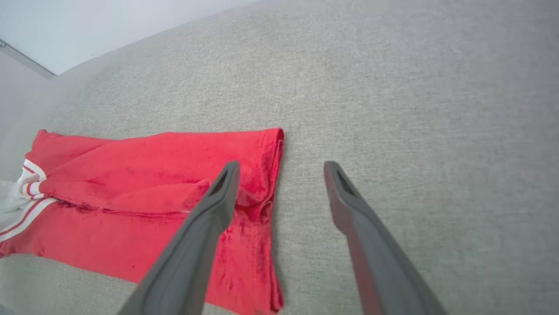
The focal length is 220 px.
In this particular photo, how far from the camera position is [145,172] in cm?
21.7

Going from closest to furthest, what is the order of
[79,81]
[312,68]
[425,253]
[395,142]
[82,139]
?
1. [425,253]
2. [395,142]
3. [312,68]
4. [82,139]
5. [79,81]

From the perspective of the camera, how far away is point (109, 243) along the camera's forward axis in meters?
0.203

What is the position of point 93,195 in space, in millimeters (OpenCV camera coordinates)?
(-201, 45, 224)

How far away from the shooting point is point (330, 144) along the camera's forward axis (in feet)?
0.592

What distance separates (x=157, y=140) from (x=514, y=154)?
307 mm

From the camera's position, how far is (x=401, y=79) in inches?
7.40

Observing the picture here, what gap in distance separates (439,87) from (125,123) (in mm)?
363

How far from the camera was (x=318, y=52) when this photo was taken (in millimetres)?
232

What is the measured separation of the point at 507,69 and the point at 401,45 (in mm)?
88

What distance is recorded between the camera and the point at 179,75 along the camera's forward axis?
0.296 metres

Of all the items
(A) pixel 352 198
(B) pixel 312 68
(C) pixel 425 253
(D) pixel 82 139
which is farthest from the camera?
(D) pixel 82 139

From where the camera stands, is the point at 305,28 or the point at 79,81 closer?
the point at 305,28

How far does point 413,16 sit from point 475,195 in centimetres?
19.2

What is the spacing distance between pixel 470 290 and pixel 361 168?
9.9 centimetres

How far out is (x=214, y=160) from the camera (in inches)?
7.55

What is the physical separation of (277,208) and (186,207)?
0.074 meters

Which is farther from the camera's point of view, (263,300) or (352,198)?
(263,300)

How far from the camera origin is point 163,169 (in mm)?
209

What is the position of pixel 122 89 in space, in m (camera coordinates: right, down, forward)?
(-0.250, -0.104, 0.335)

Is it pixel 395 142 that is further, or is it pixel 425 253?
pixel 395 142

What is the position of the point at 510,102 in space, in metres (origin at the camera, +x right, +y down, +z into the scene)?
(0.179, -0.040, 0.155)

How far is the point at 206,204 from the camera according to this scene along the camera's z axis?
79mm
